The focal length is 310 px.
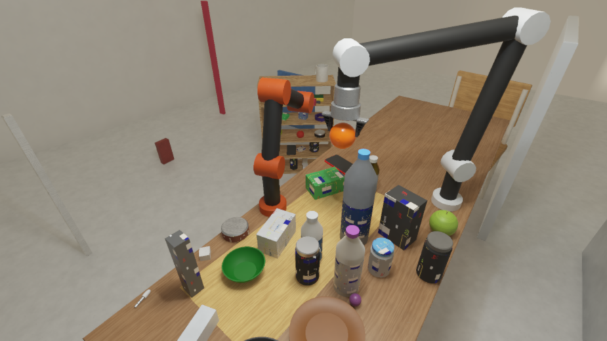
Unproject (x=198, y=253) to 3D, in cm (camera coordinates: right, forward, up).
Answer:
(-31.3, 91.9, -24.7)

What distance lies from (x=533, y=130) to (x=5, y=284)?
286.8 centimetres

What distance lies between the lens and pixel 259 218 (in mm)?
1040

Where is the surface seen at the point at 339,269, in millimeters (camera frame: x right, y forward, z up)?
(88, 752, -241)

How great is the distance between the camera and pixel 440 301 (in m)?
1.593

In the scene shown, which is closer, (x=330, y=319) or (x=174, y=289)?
(x=330, y=319)

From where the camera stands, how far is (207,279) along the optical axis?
33.27 inches

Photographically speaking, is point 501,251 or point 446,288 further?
point 501,251

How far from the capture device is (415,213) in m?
0.848

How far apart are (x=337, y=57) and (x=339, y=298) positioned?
0.611 m

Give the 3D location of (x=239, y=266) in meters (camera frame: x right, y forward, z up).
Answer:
(-0.181, 0.873, -0.272)

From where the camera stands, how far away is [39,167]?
1.503 meters

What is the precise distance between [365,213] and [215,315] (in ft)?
1.501

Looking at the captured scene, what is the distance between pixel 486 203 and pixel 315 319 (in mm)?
1957

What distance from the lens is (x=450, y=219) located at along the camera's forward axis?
3.046 feet

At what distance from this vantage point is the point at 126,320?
0.750 meters

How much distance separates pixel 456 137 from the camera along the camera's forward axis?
1.504m

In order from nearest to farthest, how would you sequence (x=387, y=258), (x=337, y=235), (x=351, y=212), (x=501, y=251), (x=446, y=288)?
(x=387, y=258) < (x=351, y=212) < (x=337, y=235) < (x=446, y=288) < (x=501, y=251)

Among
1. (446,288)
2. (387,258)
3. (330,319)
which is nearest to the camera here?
(330,319)

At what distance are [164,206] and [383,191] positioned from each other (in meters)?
1.682

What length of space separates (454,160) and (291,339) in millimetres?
714

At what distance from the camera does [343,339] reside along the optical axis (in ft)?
2.310
